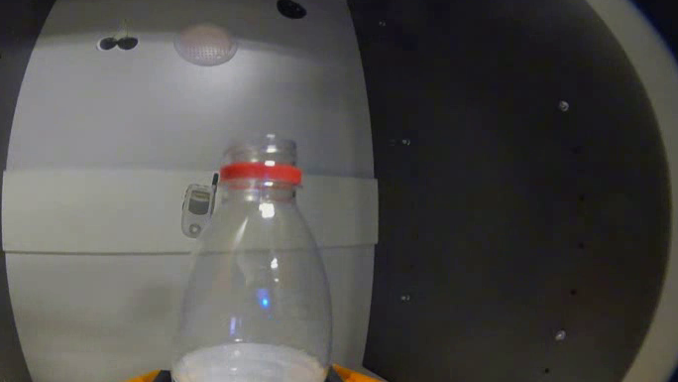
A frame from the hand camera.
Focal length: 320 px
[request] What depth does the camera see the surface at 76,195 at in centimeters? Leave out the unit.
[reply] 18.3
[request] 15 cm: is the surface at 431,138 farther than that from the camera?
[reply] Yes
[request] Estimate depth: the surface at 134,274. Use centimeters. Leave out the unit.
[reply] 20.0
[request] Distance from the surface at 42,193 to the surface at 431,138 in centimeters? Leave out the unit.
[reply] 34.6
